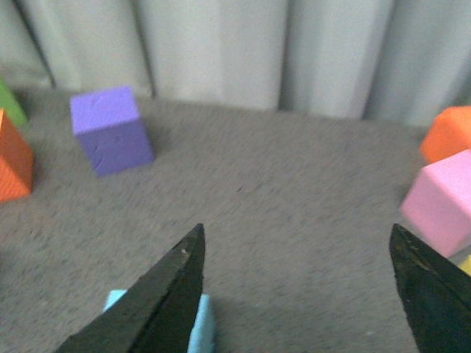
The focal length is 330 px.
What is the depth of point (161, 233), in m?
0.297
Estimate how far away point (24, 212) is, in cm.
30.9
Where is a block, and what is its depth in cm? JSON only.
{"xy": [107, 124], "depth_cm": 30.4}
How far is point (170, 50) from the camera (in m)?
0.393
